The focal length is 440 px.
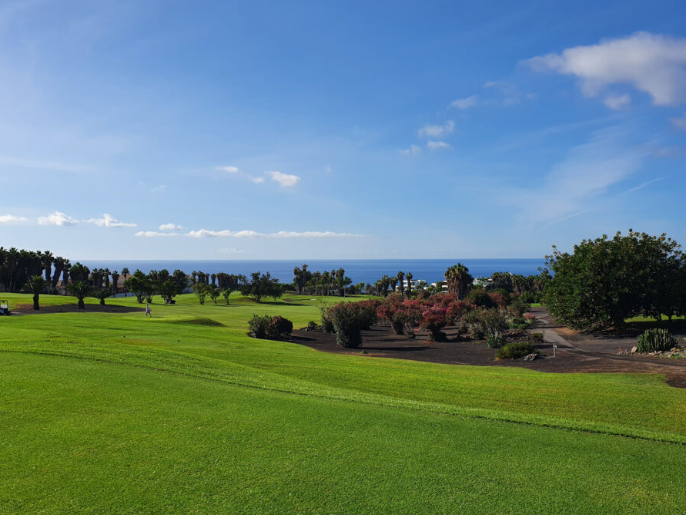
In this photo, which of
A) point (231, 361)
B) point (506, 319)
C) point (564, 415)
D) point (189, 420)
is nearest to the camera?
point (189, 420)

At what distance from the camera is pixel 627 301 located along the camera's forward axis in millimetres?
39296

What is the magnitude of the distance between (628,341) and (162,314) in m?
53.6

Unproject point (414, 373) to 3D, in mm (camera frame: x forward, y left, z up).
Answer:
(20330, -3276, -5340)

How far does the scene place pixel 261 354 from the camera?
76.4 ft

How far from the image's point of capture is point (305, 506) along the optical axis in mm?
5699

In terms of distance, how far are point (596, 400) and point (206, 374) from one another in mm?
12944

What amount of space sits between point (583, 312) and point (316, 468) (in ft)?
129

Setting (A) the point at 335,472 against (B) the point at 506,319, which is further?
(B) the point at 506,319

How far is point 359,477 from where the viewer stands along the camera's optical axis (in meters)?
6.55

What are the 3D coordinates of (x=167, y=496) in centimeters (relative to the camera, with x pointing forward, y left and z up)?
(578, 231, -316)

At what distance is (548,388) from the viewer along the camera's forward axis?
17.1 metres

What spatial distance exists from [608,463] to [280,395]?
735 cm

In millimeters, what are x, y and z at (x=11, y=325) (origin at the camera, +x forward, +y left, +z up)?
(30499, 23087, -4788)

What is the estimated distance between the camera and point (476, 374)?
21.1 metres

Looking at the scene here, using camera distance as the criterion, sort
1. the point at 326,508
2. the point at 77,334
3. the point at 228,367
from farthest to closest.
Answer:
the point at 77,334 → the point at 228,367 → the point at 326,508

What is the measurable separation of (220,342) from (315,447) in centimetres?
2237

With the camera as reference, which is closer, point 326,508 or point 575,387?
point 326,508

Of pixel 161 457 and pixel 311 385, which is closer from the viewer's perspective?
pixel 161 457

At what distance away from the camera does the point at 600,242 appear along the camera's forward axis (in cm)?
4245

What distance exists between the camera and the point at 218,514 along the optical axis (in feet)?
17.8

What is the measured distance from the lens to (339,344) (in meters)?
39.5

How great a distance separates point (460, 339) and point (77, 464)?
1557 inches
